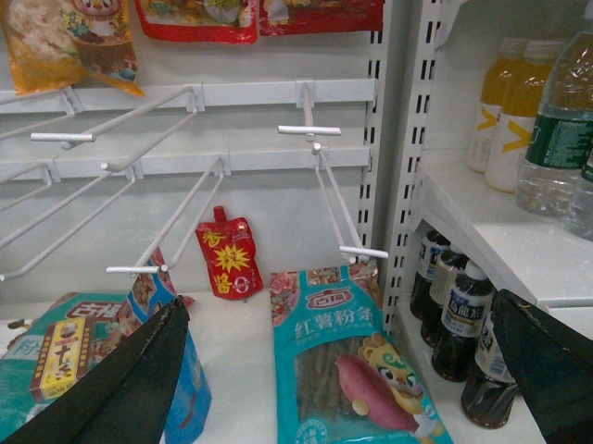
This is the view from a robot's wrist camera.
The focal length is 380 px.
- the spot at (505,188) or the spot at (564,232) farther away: spot at (505,188)
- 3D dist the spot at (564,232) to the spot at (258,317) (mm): 460
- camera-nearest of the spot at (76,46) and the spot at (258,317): spot at (76,46)
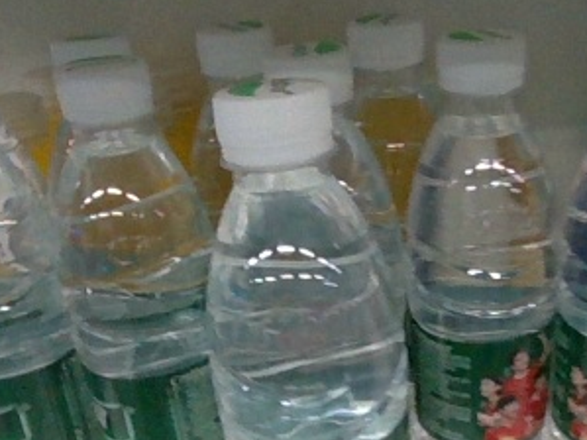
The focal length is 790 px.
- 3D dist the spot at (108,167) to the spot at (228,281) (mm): 94
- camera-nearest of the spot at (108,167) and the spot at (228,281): spot at (228,281)
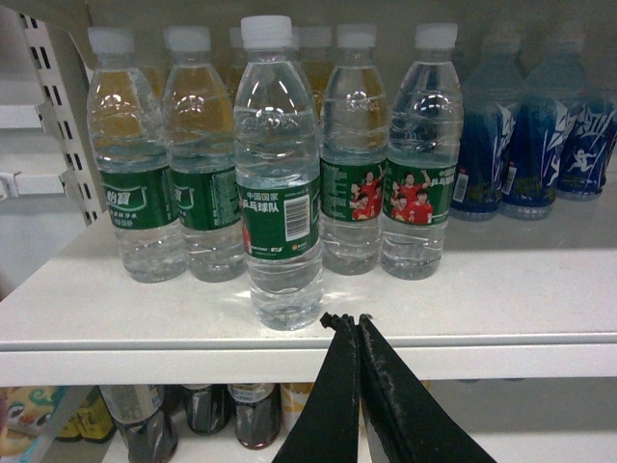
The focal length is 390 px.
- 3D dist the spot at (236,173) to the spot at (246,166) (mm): 13
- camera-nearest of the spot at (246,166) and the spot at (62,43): spot at (246,166)
